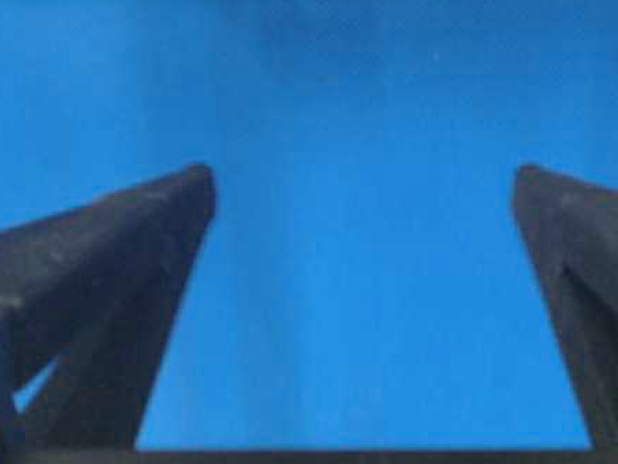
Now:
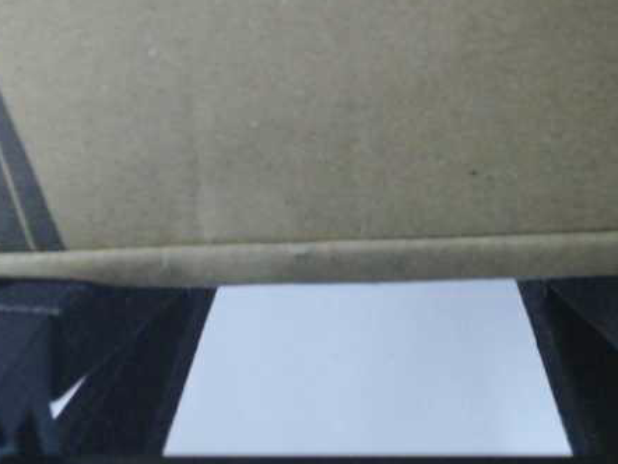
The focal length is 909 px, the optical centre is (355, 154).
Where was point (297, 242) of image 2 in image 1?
out of view
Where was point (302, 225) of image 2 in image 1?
out of view
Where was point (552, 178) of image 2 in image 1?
out of view
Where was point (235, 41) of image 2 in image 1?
out of view
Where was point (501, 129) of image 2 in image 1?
out of view
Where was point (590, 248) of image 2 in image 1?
out of view
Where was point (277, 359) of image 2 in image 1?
out of view
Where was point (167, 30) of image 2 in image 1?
out of view
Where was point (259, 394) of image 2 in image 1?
out of view
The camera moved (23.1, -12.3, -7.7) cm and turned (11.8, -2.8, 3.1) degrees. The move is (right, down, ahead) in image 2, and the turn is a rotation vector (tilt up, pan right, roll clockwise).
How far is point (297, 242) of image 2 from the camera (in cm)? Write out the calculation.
In image 1: out of view, so can't triangulate
Depth by eye ≈ 9.8 cm
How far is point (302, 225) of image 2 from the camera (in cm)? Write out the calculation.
In image 1: out of view, so can't triangulate
Depth by eye ≈ 9.7 cm
